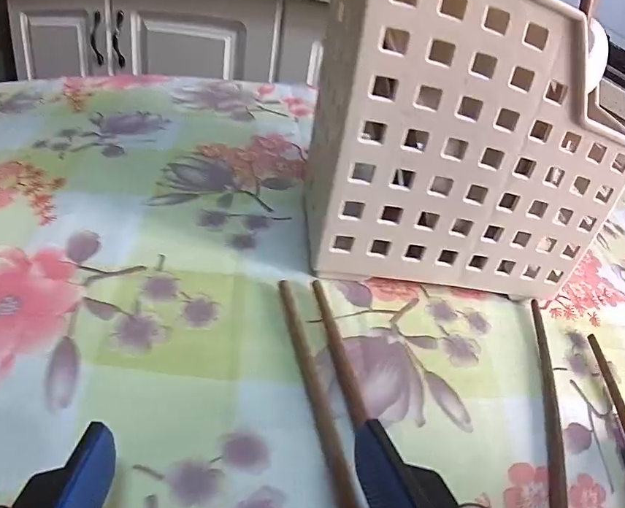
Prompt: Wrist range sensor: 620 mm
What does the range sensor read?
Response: The wrist range sensor reads 620 mm.

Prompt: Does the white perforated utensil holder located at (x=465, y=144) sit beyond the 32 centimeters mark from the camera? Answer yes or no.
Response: no

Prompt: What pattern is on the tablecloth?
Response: Pink and purple flowers

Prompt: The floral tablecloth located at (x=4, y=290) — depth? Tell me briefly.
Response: Roughly 17.0 centimeters.

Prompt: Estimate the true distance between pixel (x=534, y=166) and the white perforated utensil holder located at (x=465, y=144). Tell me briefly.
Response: 3.4 centimeters or so.

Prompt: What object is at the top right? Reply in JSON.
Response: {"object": "plastic basket"}

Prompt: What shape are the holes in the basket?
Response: The holes in the basket are square.

